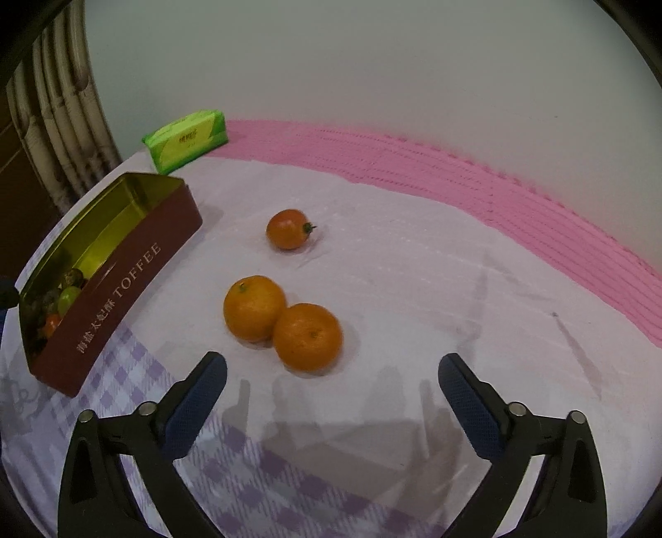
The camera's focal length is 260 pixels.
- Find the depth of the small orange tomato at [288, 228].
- 0.19 m.
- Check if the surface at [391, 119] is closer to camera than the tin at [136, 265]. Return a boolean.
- False
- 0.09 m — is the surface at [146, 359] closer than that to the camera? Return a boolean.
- False
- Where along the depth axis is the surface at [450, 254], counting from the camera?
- 0.19 m.
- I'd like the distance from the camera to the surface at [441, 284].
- 0.18 m.
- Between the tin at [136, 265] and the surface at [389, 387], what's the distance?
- 0.22 m.
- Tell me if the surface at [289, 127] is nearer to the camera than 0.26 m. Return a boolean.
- False
